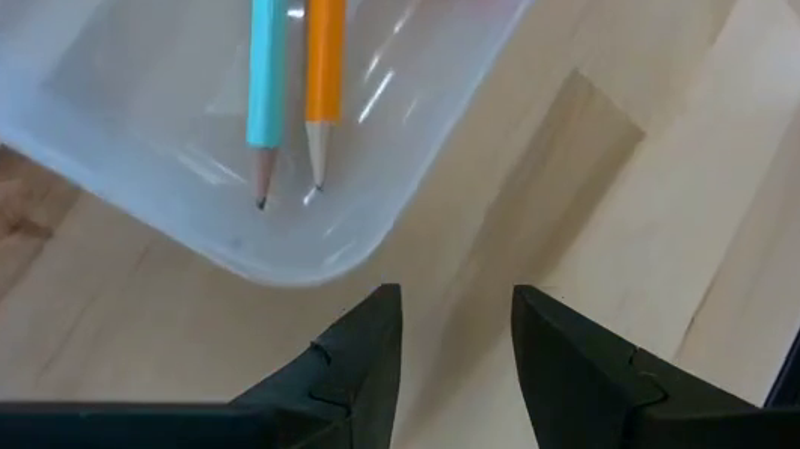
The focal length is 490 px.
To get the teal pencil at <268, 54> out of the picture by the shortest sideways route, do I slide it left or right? left
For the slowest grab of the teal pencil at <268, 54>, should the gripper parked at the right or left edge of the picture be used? right
